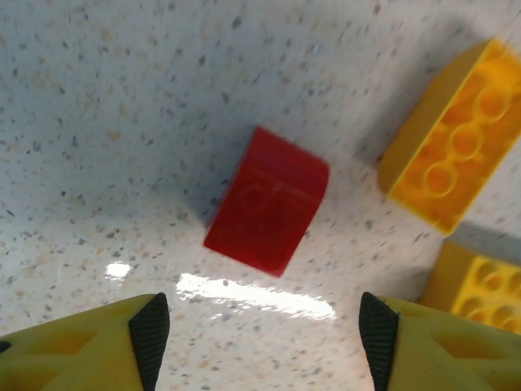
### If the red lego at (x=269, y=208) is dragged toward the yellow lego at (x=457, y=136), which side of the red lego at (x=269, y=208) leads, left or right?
Right.

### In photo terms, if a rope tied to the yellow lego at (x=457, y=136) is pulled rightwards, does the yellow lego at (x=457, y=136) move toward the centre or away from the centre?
Away from the centre.

